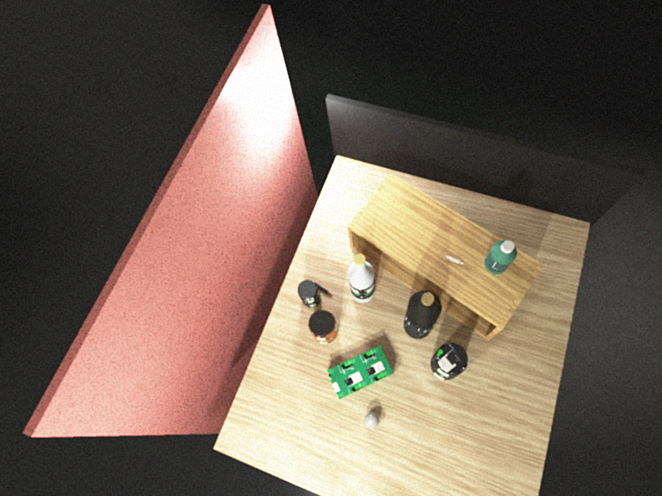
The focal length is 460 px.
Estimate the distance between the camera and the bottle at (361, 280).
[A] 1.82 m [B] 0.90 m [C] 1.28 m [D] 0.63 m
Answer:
[C] 1.28 m
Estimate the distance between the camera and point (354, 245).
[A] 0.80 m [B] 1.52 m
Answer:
[B] 1.52 m
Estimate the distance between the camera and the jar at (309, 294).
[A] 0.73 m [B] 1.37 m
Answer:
[B] 1.37 m
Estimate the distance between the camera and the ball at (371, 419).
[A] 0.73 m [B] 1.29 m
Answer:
[B] 1.29 m
